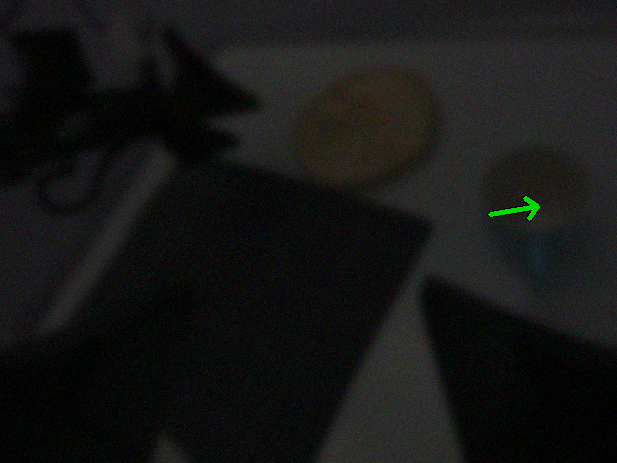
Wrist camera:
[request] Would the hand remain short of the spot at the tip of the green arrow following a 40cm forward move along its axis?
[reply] no
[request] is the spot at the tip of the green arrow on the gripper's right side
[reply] yes
